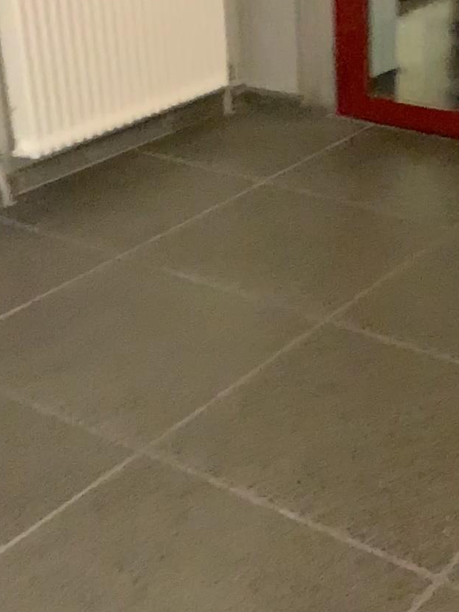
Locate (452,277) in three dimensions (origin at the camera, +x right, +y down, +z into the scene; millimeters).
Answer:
(607, -75, 3174)

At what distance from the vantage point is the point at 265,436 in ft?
8.38

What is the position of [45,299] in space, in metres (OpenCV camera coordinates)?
(-0.49, -0.02, 3.21)

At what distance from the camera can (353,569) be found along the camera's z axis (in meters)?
2.17

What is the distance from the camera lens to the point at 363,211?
3.62 metres

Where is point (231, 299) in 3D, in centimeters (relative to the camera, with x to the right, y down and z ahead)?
(1, -2, 314)

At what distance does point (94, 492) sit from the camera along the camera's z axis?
2.43 meters

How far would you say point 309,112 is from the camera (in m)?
4.45

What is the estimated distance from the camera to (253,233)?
3.52m

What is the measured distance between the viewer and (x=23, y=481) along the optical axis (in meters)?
2.48

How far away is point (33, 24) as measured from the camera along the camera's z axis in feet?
12.0

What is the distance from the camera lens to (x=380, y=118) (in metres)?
4.24
